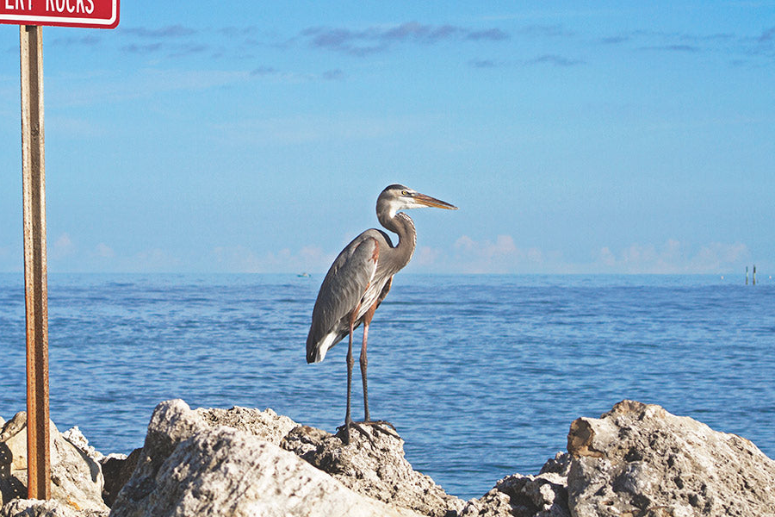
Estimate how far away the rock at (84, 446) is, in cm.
1191.4
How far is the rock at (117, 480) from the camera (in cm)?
1096.9
